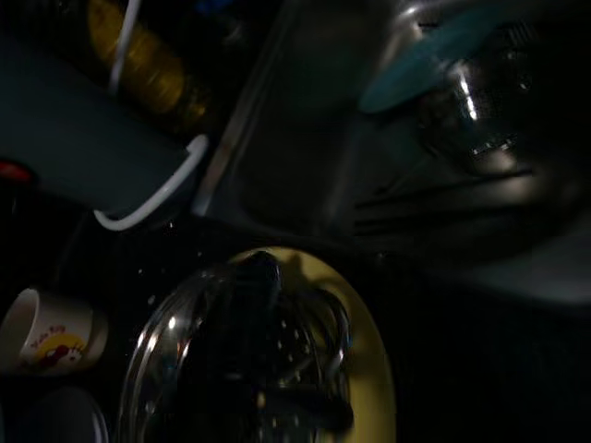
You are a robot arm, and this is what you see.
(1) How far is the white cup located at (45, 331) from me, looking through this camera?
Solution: About 364 mm from the camera.
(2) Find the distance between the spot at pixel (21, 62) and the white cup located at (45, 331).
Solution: Estimated: 246 mm.
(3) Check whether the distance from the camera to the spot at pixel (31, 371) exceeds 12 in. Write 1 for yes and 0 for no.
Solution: 1
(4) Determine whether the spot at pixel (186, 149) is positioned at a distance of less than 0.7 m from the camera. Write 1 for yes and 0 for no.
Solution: 1
